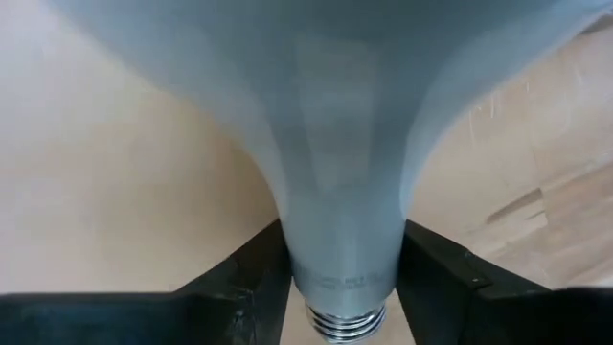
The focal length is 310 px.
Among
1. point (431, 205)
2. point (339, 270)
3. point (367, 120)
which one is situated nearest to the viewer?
point (367, 120)

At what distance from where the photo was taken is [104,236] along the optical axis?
0.300ft

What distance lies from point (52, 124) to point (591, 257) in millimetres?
206

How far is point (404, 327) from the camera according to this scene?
8.0 cm

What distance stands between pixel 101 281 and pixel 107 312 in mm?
74

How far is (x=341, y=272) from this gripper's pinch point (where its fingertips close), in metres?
0.032

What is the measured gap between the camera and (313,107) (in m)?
0.056

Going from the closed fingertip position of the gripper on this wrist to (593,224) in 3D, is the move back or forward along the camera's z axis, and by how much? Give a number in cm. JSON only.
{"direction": "forward", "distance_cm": 1.9}

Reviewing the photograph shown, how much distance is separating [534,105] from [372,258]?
0.091 meters

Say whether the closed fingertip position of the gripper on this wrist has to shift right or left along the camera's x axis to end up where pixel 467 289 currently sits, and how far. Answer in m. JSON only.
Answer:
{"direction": "right", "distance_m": 0.020}

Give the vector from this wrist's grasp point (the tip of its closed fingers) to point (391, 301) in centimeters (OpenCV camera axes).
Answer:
(2.1, 2.9, 0.8)

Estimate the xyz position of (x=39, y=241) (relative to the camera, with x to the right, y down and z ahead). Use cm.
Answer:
(-7.8, 1.9, 8.9)

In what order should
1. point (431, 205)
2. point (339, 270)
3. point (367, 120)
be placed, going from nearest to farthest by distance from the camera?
point (367, 120), point (339, 270), point (431, 205)

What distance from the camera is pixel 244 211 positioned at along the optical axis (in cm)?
9.8

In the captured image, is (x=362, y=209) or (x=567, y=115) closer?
(x=362, y=209)

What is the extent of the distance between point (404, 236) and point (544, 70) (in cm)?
8.7

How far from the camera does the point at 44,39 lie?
8.6 cm

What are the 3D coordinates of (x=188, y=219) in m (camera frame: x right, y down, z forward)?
(-0.037, 0.013, 0.095)

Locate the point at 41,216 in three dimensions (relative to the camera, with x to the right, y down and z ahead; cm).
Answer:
(-7.7, 1.2, 8.8)

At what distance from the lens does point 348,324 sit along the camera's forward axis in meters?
0.091

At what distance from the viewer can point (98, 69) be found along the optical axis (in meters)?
0.089

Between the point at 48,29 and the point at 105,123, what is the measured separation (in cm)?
2.8

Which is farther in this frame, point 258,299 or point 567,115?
point 567,115

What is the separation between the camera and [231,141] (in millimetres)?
99

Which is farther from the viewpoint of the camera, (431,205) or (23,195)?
(431,205)

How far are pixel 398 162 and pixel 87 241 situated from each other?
9.1 cm

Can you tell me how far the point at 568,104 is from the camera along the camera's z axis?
0.385 ft
